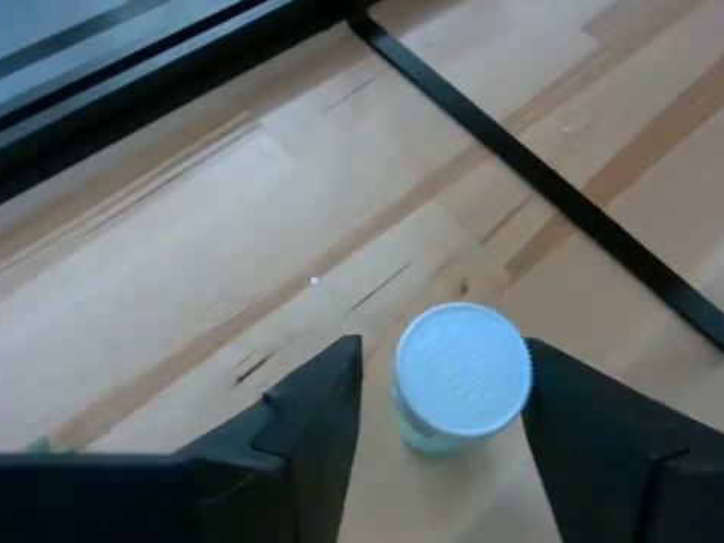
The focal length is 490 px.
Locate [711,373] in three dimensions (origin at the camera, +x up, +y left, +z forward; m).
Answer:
(-0.032, -0.110, 0.143)

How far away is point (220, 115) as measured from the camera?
0.637 feet

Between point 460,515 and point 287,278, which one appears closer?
point 460,515

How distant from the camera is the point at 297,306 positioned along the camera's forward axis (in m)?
0.158

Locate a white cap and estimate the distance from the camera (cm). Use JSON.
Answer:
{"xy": [463, 374], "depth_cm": 8.9}

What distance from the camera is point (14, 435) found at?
144 mm

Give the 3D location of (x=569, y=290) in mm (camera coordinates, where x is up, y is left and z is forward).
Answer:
(-6, -69, 157)

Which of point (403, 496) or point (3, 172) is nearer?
point (403, 496)

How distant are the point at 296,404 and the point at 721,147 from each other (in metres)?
0.199

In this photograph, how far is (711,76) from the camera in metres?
0.198

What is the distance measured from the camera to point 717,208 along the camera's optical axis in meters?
0.169

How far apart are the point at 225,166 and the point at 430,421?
13.2 cm

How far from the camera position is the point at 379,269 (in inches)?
6.39

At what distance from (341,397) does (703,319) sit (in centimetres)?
13.6

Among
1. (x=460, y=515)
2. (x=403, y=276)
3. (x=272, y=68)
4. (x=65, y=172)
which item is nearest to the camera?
(x=460, y=515)

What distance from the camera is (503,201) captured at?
0.567 feet

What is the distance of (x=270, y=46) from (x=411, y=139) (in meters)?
0.073

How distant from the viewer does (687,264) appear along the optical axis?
16.0cm
